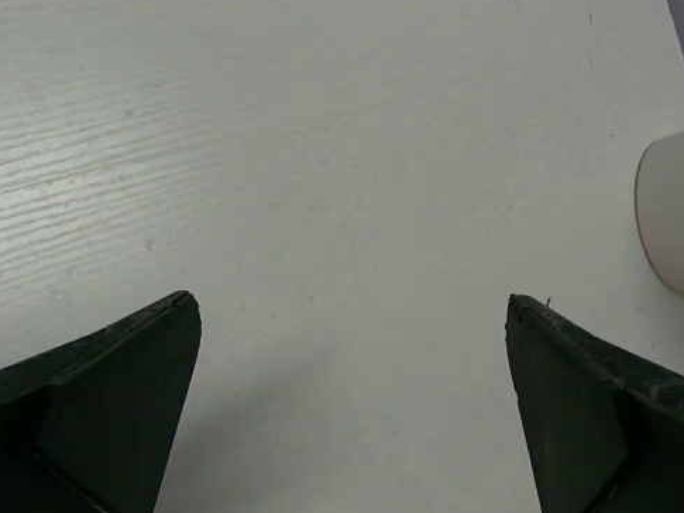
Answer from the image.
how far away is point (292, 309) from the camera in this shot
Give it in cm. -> approximately 30.2 centimetres
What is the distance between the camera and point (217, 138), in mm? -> approximately 287 millimetres
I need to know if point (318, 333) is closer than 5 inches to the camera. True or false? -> false
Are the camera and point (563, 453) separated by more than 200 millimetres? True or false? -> false
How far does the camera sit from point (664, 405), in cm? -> approximately 7.2 centimetres
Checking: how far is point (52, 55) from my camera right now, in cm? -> approximately 24.8 centimetres
